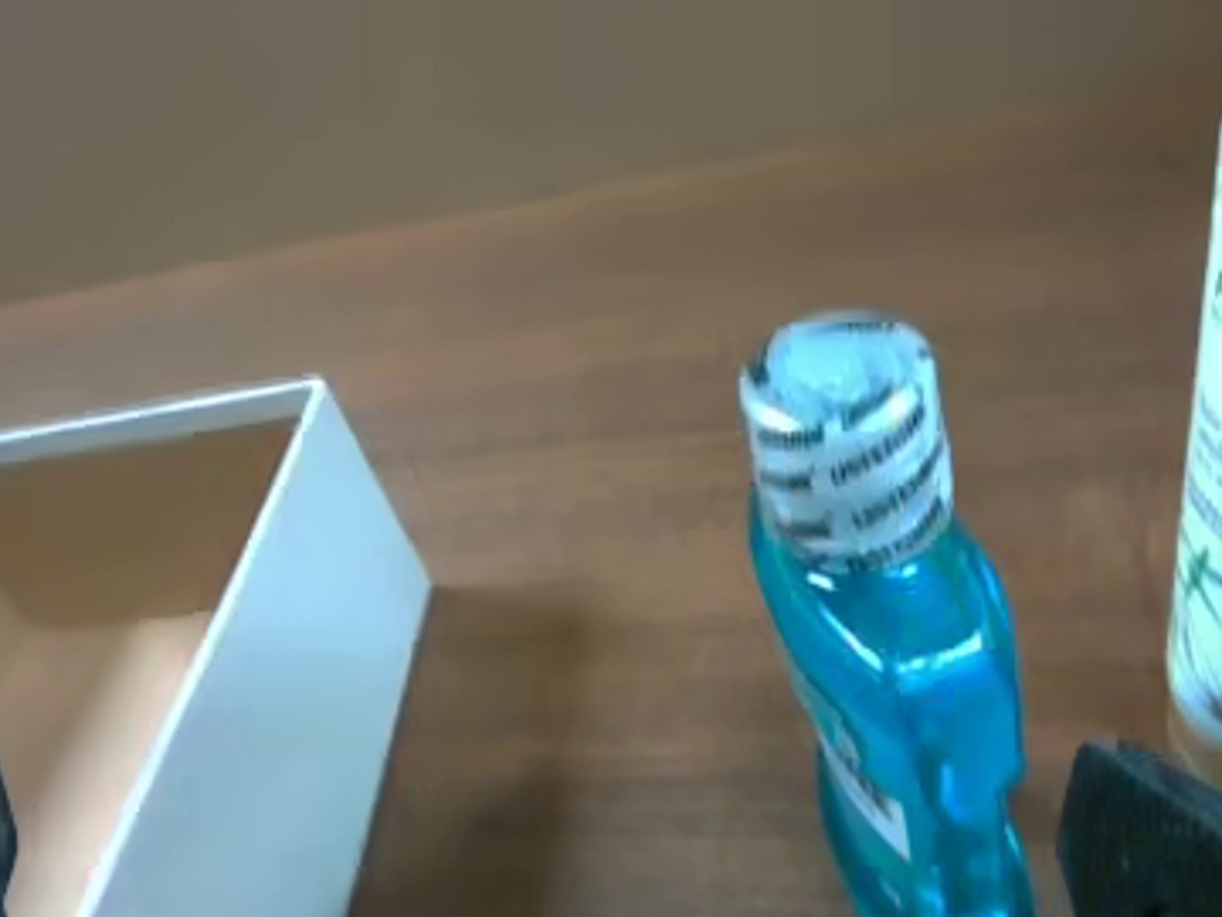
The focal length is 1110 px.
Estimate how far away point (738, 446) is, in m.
0.428
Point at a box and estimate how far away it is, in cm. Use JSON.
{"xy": [117, 589], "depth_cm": 43.3}
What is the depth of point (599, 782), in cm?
32.9
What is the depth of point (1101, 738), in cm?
29.5
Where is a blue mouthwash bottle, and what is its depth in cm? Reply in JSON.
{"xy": [870, 565], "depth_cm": 18.3}
